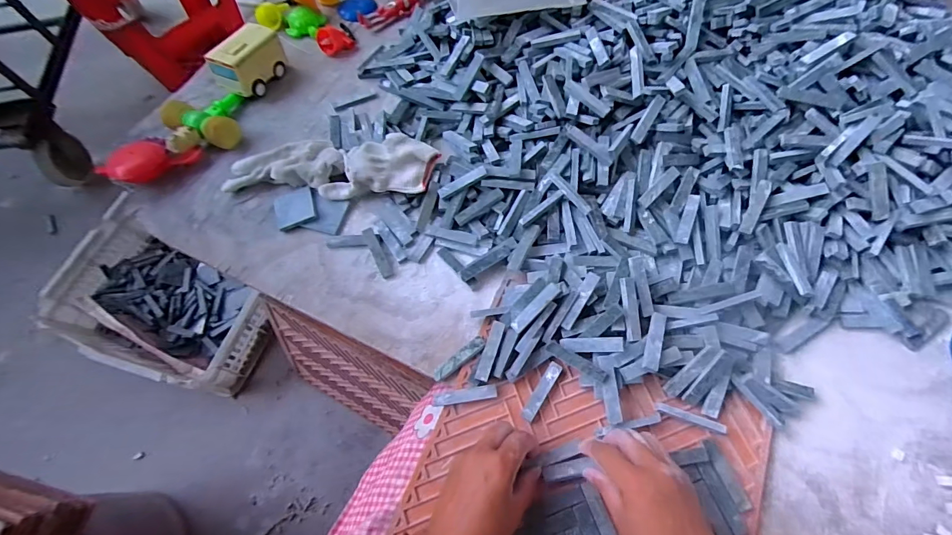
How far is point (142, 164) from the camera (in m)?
0.478
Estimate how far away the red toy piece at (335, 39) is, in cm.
63.0
